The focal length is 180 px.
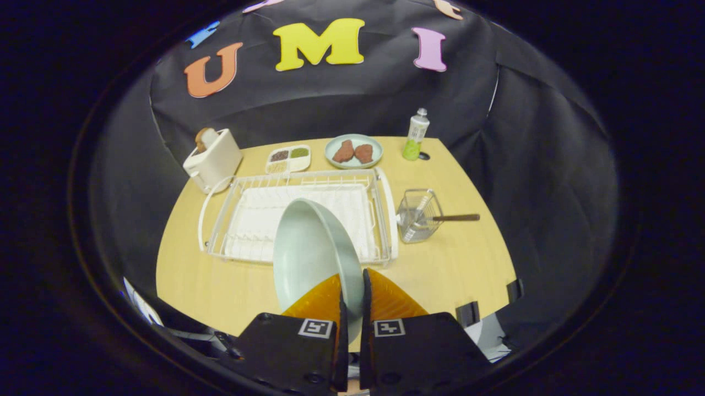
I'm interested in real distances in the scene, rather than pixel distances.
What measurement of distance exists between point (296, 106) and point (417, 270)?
80.4cm

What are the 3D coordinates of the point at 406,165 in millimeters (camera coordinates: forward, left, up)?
(612, -176, 157)

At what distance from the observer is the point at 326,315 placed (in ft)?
0.257

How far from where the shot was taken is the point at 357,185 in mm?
515

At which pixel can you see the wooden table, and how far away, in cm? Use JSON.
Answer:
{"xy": [440, 264], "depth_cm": 37.2}

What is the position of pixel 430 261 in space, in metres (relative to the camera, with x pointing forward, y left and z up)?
(0.380, -0.175, -0.161)

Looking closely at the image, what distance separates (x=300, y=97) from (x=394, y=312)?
0.809 metres

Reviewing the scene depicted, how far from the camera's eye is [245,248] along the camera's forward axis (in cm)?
37.3

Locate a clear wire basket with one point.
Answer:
[418,216]

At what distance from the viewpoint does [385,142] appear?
0.713m

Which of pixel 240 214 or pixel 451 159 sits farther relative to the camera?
pixel 451 159

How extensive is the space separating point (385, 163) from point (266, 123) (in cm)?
57.4

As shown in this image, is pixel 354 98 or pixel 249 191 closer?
pixel 249 191

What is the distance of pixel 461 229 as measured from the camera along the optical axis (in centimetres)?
43.5

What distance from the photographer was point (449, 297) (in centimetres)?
31.0

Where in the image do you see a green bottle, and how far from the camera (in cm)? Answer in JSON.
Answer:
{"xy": [415, 136], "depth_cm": 52.9}

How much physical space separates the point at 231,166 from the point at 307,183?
0.307 meters

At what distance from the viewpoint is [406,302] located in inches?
3.50

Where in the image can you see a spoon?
(454, 217)

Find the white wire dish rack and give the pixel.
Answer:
(265, 213)

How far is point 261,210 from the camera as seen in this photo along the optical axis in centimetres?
45.2

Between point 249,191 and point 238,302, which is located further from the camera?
point 249,191

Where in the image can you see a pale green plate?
(308,253)
